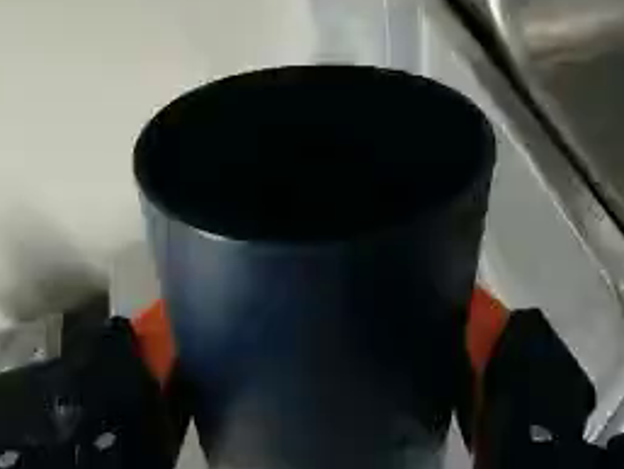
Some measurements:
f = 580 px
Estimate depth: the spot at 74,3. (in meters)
0.445 m
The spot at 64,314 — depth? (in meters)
0.605 m
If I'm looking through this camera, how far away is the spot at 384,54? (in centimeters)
50.8 cm
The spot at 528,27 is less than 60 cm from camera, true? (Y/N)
Y
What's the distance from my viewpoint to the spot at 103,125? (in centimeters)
54.0 cm
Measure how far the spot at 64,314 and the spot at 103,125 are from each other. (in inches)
8.0 in
